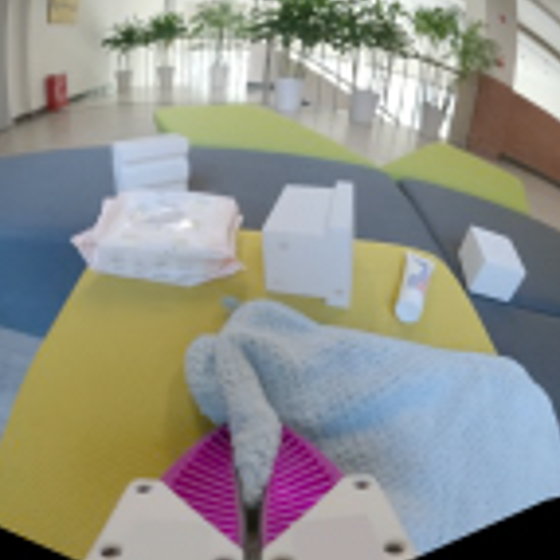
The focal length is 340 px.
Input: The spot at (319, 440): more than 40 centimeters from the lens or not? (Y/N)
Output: N
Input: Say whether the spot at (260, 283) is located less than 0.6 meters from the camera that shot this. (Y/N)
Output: Y
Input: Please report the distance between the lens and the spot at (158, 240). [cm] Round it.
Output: 29 centimeters.
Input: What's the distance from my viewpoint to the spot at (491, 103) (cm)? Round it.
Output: Maybe 337 centimeters.
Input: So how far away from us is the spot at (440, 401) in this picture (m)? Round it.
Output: Roughly 0.21 meters from the viewpoint.
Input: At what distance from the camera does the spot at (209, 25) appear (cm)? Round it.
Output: It's about 456 centimeters away.
